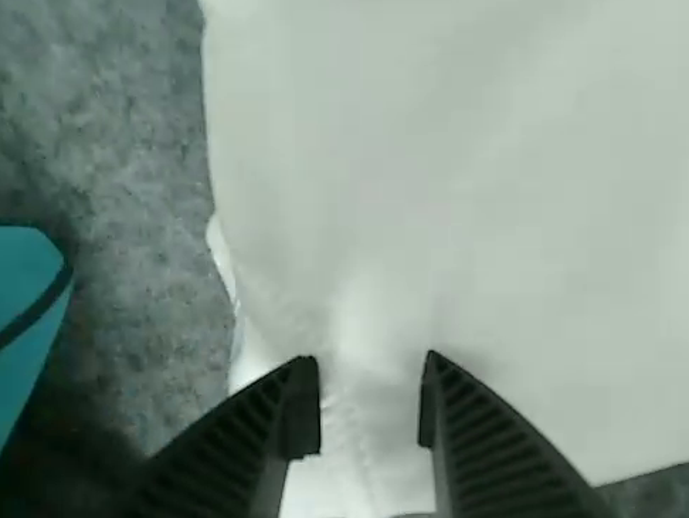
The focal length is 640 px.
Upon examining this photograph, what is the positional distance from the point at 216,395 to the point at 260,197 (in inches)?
2.10

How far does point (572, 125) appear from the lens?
0.418 feet

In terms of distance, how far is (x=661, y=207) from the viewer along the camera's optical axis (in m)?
0.14

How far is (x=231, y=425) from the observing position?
4.20 inches

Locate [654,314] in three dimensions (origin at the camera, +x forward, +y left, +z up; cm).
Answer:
(14.5, -7.0, -1.2)

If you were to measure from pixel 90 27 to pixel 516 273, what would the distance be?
0.312 ft

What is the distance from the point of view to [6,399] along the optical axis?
118mm

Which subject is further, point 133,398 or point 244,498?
point 133,398

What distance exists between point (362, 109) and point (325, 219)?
22 mm

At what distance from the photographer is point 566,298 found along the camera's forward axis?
0.469 feet

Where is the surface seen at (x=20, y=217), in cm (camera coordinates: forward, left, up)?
(13.3, 6.6, 0.8)

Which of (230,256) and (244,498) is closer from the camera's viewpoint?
(244,498)

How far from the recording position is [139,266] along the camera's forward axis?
138 millimetres

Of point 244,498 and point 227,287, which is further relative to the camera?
point 227,287

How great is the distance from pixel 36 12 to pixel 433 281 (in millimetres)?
88

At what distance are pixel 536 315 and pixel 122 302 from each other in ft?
0.30

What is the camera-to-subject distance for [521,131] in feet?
0.41

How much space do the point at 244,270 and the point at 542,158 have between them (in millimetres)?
64

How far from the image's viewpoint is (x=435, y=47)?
11.9 cm

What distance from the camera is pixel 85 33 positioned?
0.379ft

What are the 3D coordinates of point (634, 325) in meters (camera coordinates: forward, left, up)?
(0.146, -0.066, -0.015)
